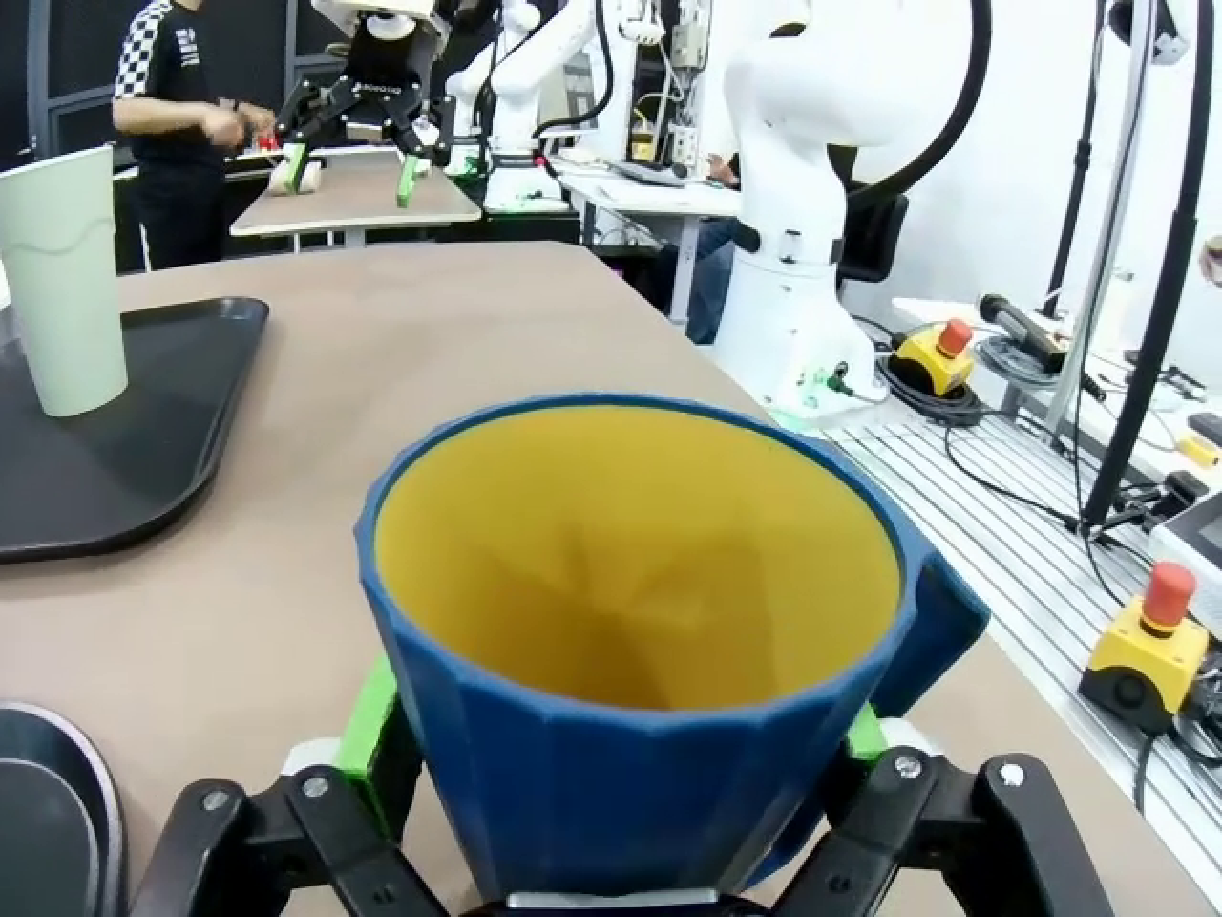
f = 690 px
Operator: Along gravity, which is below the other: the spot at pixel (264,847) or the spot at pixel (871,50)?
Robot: spot at pixel (264,847)
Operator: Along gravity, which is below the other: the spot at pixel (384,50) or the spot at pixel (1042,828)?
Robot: spot at pixel (1042,828)
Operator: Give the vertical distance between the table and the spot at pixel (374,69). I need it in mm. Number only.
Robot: 194
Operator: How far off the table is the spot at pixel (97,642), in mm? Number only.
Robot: 0
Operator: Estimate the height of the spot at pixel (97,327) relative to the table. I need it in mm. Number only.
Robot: 49
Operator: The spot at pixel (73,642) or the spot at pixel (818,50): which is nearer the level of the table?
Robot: spot at pixel (73,642)
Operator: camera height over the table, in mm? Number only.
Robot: 166
